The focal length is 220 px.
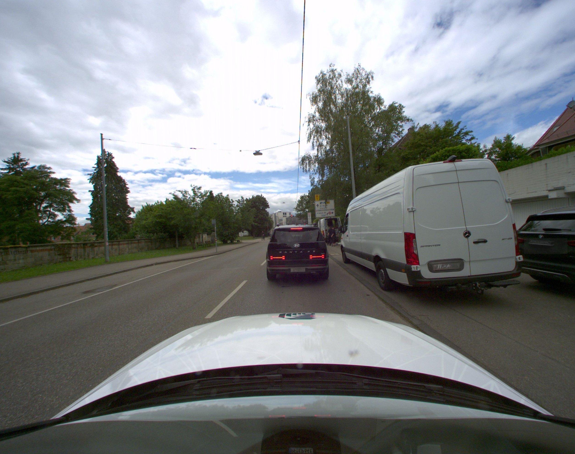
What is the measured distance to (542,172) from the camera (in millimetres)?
7979

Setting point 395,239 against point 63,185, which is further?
point 63,185

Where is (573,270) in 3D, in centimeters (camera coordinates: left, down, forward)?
(-481, 72, 358)

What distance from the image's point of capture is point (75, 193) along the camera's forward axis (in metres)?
43.8

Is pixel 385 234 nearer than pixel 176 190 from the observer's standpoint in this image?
Yes

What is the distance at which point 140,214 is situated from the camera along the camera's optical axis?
28175mm

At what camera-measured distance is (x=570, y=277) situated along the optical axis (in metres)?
3.64

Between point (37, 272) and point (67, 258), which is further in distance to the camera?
point (67, 258)

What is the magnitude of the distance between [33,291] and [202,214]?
15.8 metres

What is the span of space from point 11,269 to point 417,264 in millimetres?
18956

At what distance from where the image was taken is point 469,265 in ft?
12.4

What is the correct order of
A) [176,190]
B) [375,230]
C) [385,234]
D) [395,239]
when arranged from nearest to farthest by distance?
[395,239], [385,234], [375,230], [176,190]

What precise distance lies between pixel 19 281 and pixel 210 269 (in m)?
7.62

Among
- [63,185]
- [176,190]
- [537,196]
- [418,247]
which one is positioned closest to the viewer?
[418,247]

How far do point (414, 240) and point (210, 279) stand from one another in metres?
6.10

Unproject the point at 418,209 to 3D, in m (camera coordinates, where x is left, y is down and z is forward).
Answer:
(-2.37, -0.31, 3.93)

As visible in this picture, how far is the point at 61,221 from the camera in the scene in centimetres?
4379

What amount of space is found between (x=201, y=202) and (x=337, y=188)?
1394 centimetres

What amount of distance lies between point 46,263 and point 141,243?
925cm

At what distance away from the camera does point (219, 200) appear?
31.8 metres

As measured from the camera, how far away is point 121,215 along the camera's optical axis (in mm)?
46585

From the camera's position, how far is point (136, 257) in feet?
57.6

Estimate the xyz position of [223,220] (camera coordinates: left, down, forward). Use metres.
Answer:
(9.35, -1.00, 32.94)
